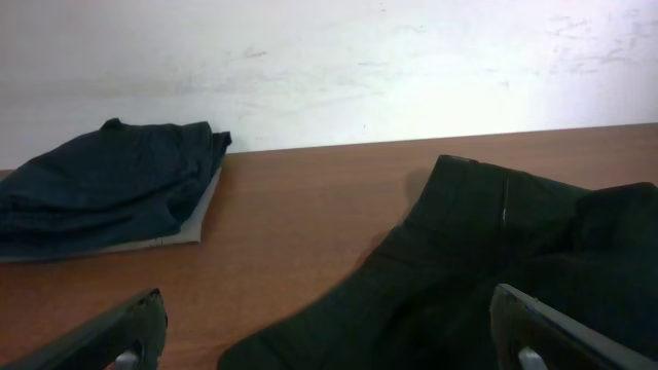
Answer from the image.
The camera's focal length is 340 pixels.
Question: Camera distance of the surface at x=397, y=221 in millimetres? Digits only.
Answer: 421

Question: Camera distance of the black cloth located at x=483, y=256 in millimetres? Digits only.
Answer: 358

Question: Camera distance of the surface at x=34, y=172 in millimetres? Digits only.
Answer: 422

Question: Camera distance of the surface at x=159, y=215 in millimetres? Digits only.
Answer: 378

Question: Camera distance of the surface at x=142, y=337 in millimetres? Digits only.
Answer: 83

